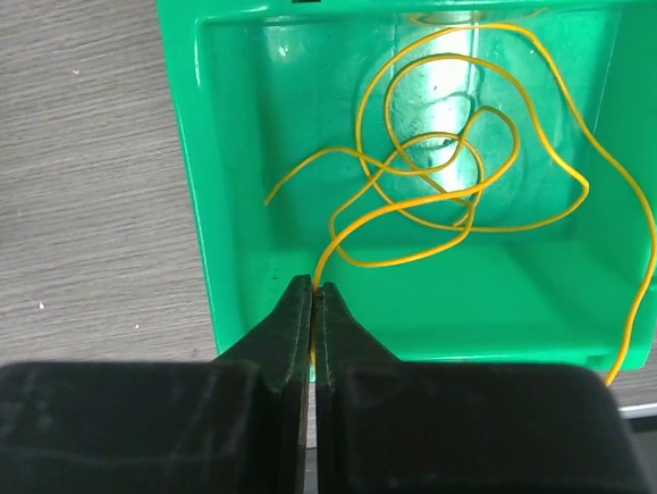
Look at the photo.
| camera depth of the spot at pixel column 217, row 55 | 4.5 inches |
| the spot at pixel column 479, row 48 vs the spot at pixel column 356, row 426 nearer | The spot at pixel column 356, row 426 |
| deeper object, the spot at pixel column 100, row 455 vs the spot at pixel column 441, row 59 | The spot at pixel column 441, row 59 |
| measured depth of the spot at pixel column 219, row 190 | 4.7 inches |
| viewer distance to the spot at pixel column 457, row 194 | 7.4 inches |
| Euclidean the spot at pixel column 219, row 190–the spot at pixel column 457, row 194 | 4.3 inches |
